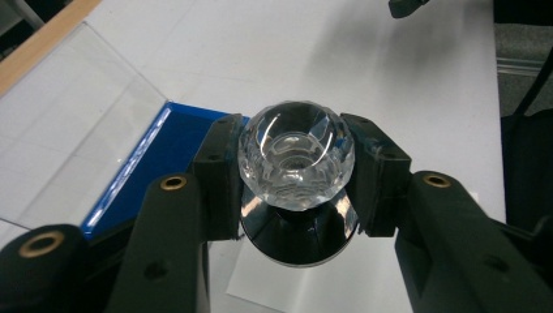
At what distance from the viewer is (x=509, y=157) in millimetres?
227

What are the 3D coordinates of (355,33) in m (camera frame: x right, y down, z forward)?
(0.083, -0.130, 0.297)

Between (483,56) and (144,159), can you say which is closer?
(144,159)

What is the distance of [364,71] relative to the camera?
26.6 cm

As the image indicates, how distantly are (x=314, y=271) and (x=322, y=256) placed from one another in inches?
3.50

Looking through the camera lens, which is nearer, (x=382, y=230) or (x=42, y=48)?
(x=382, y=230)

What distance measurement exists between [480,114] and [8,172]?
1.361ft

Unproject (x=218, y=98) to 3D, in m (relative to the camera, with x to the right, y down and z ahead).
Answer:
(-0.056, -0.056, 0.273)

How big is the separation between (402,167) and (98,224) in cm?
20.8

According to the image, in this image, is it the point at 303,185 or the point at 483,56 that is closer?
the point at 303,185

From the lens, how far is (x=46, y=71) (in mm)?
335

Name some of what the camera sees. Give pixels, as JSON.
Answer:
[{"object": "clear faceted knob", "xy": [296, 153]}]

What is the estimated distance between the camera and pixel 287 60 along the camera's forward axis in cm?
28.9

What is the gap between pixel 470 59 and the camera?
0.258 meters

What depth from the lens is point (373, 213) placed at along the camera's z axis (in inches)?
3.19

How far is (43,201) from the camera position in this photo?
23.7cm

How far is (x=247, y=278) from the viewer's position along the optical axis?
18.3cm

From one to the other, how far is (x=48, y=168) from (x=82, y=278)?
0.259 metres
